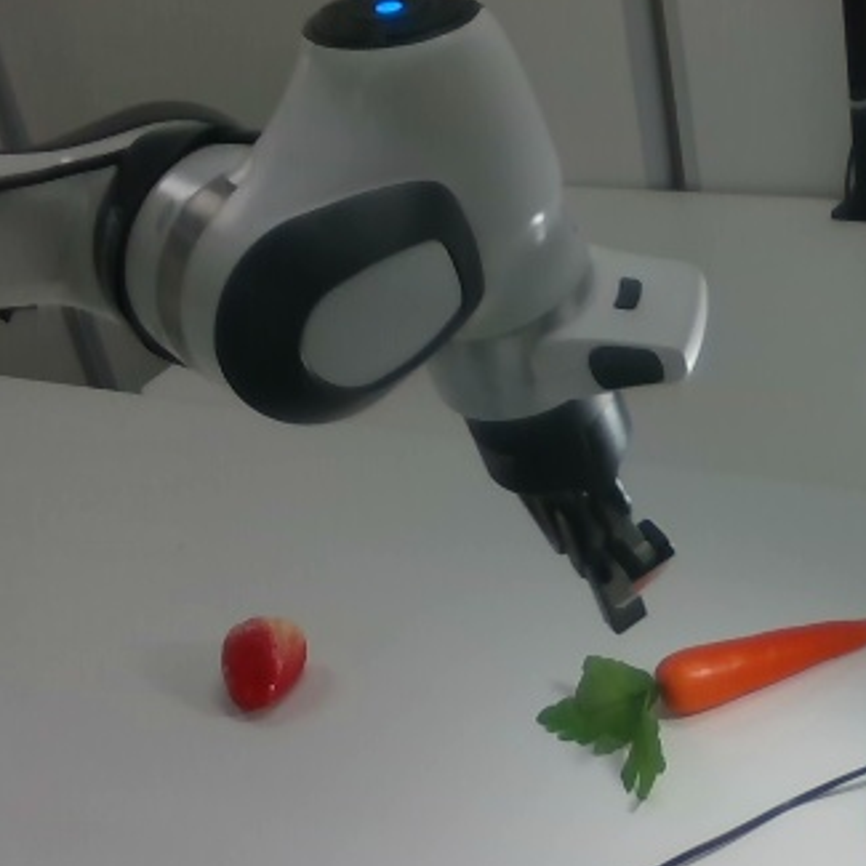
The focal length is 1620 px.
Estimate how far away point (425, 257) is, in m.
0.620
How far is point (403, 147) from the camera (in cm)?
61.6
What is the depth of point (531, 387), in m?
0.709
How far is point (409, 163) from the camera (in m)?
0.619
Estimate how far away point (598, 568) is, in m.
0.826
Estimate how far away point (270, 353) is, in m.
0.605
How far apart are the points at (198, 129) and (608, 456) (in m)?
0.231
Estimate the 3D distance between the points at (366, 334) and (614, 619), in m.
0.287
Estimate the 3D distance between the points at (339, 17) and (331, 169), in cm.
6.6
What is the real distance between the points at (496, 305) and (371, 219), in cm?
8.4
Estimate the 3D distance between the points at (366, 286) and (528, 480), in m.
0.170
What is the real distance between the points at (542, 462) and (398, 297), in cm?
14.7
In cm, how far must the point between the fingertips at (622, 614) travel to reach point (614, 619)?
1.4
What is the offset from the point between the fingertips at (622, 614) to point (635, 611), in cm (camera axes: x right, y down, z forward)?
0.8, -0.2, -1.6
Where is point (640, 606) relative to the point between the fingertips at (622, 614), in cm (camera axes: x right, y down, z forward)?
1.0, -0.5, -1.6
